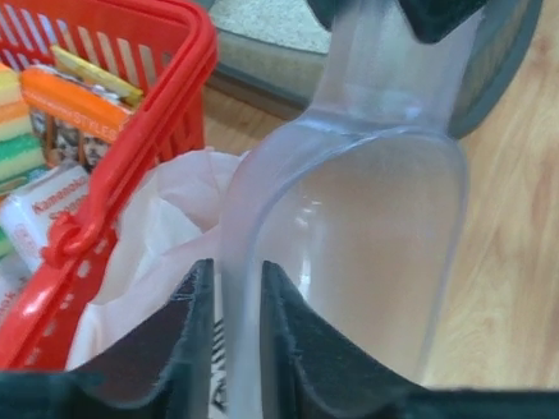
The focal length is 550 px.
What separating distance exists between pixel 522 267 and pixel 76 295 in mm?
366

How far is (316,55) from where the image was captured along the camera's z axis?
45.9 cm

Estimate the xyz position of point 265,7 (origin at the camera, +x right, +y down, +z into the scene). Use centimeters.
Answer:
(-1.7, -22.8, 61.9)

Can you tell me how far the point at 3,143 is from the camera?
376mm

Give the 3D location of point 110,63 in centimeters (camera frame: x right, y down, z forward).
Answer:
(-11.2, -9.7, 35.8)

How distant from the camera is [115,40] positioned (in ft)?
1.104

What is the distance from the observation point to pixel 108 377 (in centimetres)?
7.5

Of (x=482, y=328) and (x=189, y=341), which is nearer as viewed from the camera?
(x=189, y=341)

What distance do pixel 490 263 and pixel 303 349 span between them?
1.378ft

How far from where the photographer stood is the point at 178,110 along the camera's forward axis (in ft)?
0.947

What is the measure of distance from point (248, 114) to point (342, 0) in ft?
1.478

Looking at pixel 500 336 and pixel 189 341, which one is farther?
pixel 500 336

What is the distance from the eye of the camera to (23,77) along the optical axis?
0.384 m

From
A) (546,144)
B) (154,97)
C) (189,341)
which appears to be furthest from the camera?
(546,144)

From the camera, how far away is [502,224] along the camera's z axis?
1.608ft

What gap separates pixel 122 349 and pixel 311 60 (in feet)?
1.328

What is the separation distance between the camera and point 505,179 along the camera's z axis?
510mm
